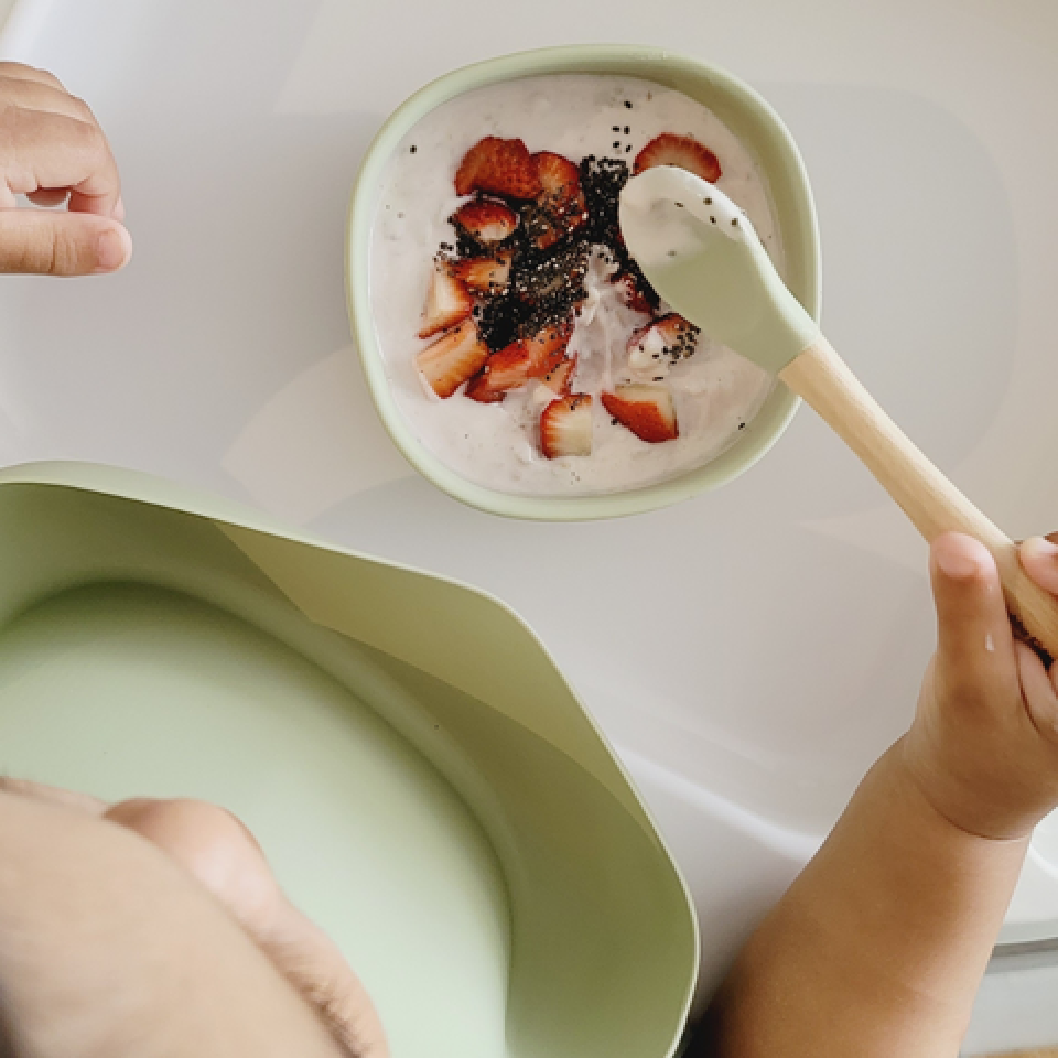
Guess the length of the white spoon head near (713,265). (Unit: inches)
2.0 inches

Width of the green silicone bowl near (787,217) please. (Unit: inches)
4.6 inches

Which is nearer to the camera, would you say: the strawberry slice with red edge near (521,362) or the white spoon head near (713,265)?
the white spoon head

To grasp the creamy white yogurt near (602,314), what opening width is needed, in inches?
4.0 inches

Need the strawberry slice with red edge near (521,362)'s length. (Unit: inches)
1.2 inches

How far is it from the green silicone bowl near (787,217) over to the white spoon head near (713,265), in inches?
2.2 inches

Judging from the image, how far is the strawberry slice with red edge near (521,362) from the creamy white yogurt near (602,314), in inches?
1.0 inches

